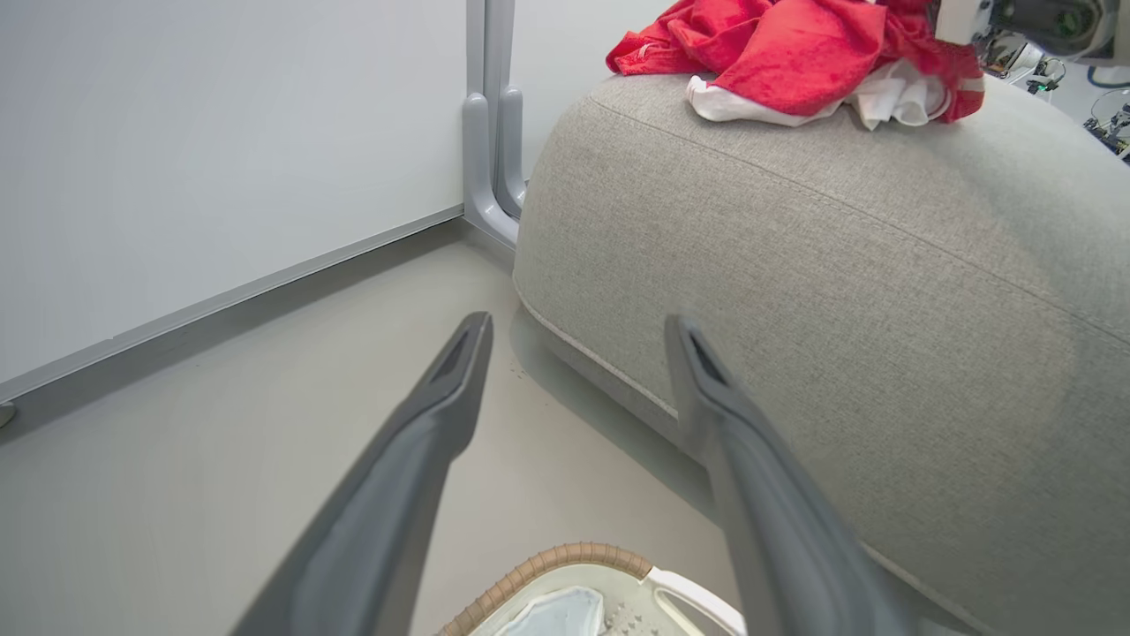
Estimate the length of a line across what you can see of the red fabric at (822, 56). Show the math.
True size ≈ 28.0 cm
Opposite edges: (614, 49), (977, 62)
Apparent size = √((977 − 614)² + (62 − 49)²) = 363 px
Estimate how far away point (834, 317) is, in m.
0.277
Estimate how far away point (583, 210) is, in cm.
36.9
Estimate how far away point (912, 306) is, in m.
0.254
